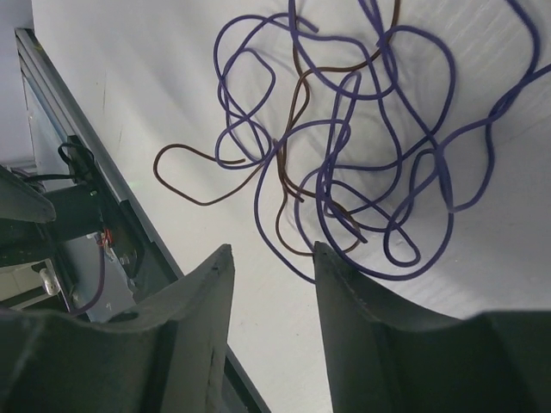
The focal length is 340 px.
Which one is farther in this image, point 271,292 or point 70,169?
point 70,169

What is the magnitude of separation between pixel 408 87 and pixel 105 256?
1.628 ft

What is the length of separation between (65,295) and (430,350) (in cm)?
85.3

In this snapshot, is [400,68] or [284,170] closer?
[400,68]

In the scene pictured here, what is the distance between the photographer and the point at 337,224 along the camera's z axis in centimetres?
17.3

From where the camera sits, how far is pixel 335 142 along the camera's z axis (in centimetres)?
15.9

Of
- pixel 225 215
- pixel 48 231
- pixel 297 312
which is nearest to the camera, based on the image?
pixel 297 312

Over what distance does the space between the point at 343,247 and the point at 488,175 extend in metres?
0.08

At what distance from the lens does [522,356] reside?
31 mm

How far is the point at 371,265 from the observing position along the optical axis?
0.543 ft

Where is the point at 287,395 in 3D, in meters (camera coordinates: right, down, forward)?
(0.009, 0.141, 0.256)

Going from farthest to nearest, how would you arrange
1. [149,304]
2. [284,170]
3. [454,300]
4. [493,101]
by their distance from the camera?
[284,170]
[454,300]
[493,101]
[149,304]

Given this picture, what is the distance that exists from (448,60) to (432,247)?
0.07 metres

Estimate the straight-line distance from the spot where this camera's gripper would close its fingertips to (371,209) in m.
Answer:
0.05

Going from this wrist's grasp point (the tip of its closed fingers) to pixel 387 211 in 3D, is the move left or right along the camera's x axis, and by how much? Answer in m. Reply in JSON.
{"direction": "right", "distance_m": 0.051}

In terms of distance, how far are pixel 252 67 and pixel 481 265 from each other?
0.15 m

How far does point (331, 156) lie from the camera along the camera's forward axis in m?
0.16

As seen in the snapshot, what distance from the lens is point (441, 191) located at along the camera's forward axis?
13.1 cm

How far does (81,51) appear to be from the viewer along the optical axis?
354 millimetres

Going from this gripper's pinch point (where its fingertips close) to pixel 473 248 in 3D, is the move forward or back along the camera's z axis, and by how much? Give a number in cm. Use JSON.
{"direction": "back", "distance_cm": 2.0}

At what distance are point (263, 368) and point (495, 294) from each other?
19.6 centimetres

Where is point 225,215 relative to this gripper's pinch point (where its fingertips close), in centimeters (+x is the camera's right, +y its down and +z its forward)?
(-3.5, -1.4, 9.5)

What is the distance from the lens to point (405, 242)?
14.9 cm

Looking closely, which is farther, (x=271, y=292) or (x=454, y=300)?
(x=271, y=292)

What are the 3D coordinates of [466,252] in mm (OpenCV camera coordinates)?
(75, 16, 131)

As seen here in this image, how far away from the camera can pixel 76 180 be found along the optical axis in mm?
435

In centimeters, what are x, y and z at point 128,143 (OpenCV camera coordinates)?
(-14.7, -6.7, 33.2)
